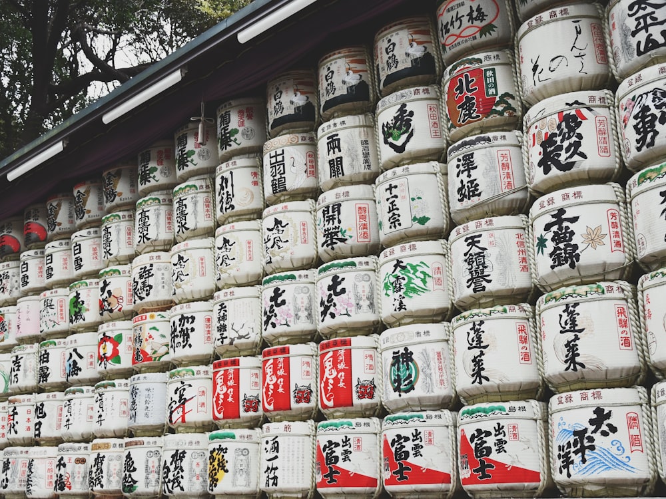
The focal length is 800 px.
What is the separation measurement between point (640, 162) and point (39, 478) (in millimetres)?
5530

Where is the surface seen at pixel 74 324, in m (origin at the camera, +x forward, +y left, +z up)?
(6.92, 2.25, -0.65)

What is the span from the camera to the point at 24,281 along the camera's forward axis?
7602 millimetres

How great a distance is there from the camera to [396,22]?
16.7 feet

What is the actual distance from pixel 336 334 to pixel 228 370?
0.92 m

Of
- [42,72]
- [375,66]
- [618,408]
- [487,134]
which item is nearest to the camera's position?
[618,408]

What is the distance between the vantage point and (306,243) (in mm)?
5289

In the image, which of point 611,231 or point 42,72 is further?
point 42,72

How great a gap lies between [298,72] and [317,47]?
0.91 feet

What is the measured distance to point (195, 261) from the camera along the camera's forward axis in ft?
19.6

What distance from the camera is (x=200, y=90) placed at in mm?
6016

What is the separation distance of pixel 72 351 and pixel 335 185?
9.99 ft

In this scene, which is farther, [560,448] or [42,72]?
[42,72]

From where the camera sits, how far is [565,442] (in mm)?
3766

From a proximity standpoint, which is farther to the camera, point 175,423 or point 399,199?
point 175,423

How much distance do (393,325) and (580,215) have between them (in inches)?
52.8

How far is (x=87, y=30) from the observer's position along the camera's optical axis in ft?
43.0

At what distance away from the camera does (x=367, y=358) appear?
479 cm

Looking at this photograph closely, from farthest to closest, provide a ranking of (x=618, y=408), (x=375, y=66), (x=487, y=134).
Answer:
(x=375, y=66) → (x=487, y=134) → (x=618, y=408)

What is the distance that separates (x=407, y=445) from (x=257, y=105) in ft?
9.43

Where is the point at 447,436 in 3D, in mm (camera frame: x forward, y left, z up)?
(4344, -626, -1019)

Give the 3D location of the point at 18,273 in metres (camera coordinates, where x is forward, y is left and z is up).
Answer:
(7.91, 3.12, -0.24)

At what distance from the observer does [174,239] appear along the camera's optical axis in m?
6.37
